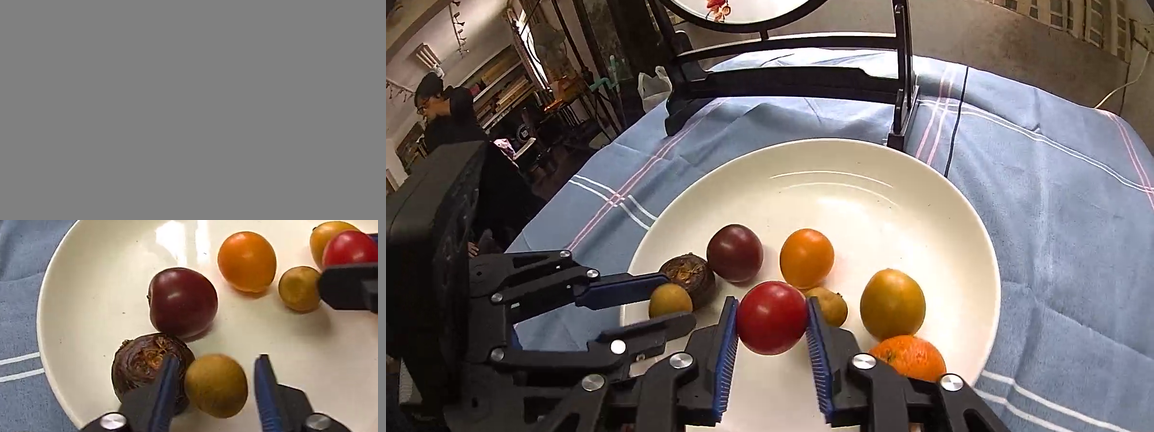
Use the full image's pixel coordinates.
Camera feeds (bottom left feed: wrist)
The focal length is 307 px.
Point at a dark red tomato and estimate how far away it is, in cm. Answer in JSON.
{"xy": [182, 302], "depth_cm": 15.6}
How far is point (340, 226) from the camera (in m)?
0.184
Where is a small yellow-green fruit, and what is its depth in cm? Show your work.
Pixel: (217, 384)
Edge pixels: (184, 385), (248, 385)
Apparent size = 248 - 184 = 64 px
Actual size ~ 2.4 cm
Distance = focal length * actual size / apparent size = 307 * 2.4 / 64 = 11.5 cm
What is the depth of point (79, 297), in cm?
18.4
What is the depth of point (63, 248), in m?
0.189
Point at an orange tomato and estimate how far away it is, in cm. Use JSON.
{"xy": [246, 261], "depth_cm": 17.8}
